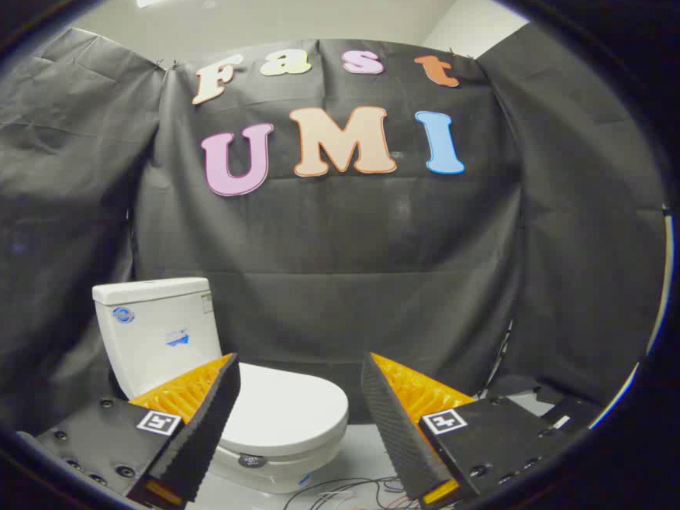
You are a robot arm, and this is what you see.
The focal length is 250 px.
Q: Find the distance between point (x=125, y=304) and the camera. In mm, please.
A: Approx. 390 mm.
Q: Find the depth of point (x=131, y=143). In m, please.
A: Approx. 0.665 m.
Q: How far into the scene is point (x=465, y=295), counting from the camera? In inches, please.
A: Approx. 31.3 in.
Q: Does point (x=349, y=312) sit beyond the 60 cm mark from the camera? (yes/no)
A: Yes.
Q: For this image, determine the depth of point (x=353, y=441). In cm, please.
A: Approx. 62.4 cm.
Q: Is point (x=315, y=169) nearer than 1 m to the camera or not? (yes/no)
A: Yes.
